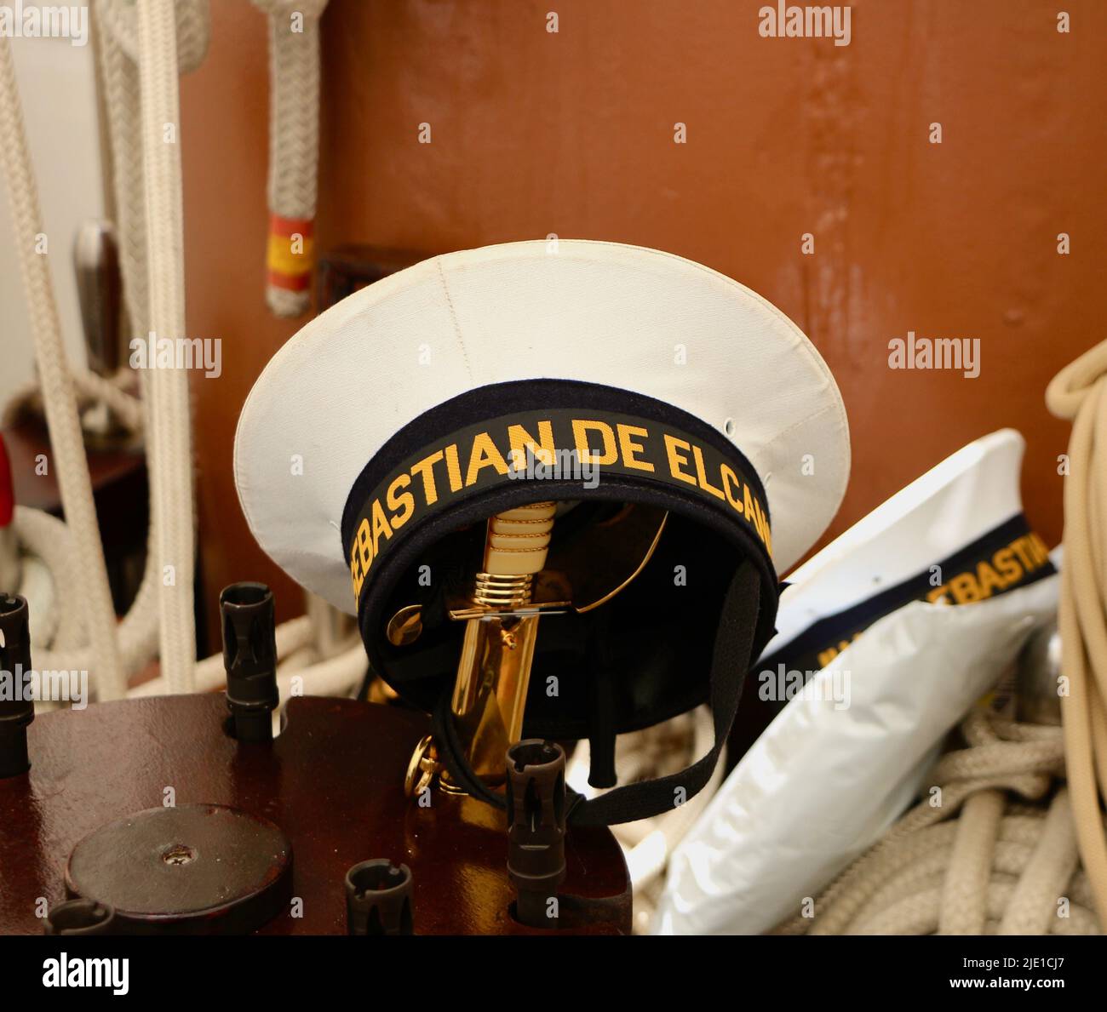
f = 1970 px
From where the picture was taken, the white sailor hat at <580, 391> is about 0.844 meters away.
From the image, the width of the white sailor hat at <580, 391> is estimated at 0.266 meters.
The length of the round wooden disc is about 0.094 meters.
